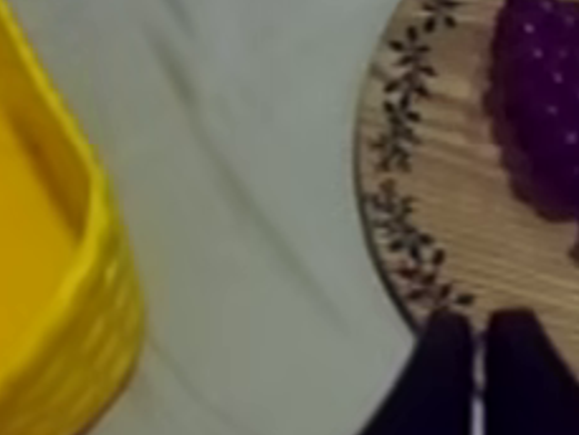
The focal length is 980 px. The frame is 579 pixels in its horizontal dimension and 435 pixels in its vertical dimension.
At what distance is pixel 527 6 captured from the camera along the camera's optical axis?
44.4 cm

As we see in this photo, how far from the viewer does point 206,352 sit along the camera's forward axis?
461 millimetres

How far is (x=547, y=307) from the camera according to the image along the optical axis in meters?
0.426

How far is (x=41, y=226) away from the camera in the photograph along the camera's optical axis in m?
0.503

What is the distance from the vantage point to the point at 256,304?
1.525ft

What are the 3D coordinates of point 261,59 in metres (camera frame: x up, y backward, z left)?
(0.083, -0.517, 0.015)

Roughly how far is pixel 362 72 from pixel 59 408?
228 millimetres

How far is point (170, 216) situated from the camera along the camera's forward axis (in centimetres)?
49.2

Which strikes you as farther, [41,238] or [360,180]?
[41,238]

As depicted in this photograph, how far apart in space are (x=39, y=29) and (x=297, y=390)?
0.267 metres

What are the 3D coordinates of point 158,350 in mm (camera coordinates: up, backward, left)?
(-64, -467, 64)

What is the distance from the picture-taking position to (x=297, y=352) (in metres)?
0.451

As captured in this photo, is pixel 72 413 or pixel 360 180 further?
pixel 360 180

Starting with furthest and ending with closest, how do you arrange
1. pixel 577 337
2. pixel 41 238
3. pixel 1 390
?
pixel 41 238
pixel 577 337
pixel 1 390

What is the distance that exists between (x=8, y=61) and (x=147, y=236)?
116 millimetres

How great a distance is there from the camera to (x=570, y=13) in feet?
1.426

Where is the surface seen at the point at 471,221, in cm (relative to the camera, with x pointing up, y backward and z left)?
(-0.2, -44.9, -8.4)

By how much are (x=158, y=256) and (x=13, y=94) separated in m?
0.124

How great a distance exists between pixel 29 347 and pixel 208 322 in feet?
0.415

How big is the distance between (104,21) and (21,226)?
0.129m

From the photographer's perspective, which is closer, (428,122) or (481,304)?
(481,304)

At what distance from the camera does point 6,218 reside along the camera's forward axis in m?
0.511

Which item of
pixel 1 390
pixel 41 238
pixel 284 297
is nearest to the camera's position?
pixel 1 390
